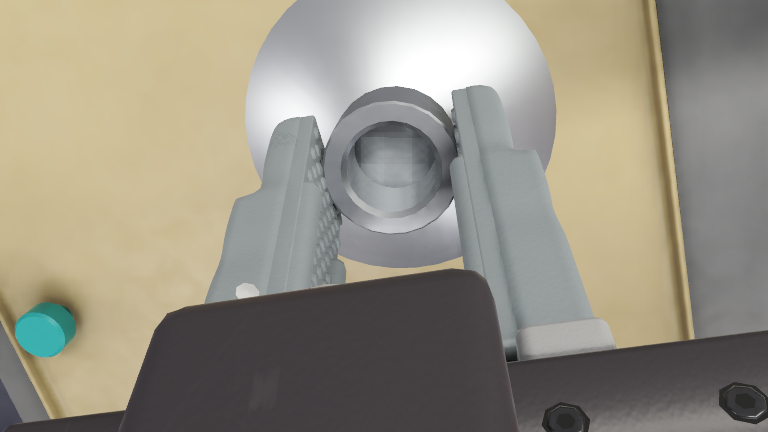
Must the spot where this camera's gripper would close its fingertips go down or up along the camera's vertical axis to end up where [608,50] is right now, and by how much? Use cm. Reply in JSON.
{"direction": "up", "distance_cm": 7.7}

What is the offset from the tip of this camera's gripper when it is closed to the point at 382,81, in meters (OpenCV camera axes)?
(-0.003, -0.017, 0.002)

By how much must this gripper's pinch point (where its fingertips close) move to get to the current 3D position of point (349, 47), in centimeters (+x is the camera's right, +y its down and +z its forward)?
(-1.1, -2.7, 0.7)

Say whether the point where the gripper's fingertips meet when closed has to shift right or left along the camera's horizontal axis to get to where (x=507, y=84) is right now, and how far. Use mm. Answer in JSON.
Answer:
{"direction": "right", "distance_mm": 31}

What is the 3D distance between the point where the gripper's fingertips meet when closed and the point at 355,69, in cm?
2.4

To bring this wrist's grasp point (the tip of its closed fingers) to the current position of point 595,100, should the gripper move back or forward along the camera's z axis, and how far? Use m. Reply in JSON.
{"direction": "forward", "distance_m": 0.212}

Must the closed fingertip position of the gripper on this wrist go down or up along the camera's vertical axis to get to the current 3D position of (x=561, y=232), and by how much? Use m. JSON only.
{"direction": "down", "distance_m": 0.019}

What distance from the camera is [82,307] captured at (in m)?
0.441

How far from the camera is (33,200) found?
41.6cm

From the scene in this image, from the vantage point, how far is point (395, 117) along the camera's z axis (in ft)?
0.464

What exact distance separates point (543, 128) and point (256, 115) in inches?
3.21

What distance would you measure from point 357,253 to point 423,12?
0.074m

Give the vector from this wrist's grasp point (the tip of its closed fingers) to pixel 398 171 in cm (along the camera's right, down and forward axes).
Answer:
(0.2, 0.5, 0.9)

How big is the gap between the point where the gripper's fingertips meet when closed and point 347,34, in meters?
0.034

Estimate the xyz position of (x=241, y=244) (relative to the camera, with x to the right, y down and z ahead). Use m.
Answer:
(-0.026, 0.005, 0.116)

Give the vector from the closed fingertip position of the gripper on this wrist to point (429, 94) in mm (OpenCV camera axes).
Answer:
(9, -14, 2)

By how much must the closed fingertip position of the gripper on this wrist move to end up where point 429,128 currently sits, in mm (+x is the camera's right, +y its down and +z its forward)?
(8, -3, -16)

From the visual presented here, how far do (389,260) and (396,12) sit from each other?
0.242ft

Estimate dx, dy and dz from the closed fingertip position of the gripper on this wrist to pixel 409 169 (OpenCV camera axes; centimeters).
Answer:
(0.4, 0.4, 0.9)

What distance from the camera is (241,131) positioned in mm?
390
